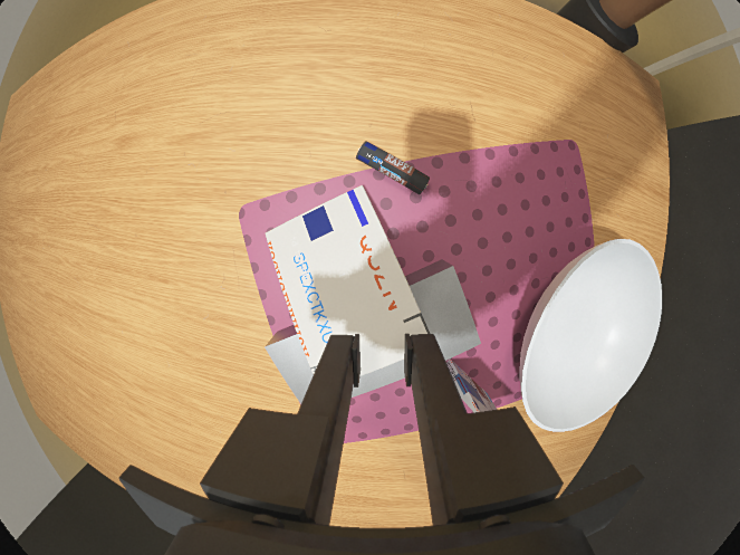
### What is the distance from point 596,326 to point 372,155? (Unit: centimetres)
25.4

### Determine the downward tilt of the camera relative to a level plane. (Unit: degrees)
78

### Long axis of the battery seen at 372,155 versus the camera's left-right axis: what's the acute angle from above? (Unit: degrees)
30

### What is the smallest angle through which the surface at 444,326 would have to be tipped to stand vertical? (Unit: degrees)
90

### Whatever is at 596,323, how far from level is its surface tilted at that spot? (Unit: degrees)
4

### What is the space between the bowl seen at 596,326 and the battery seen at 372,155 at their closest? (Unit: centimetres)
10.7

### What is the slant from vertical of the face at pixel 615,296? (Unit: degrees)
51

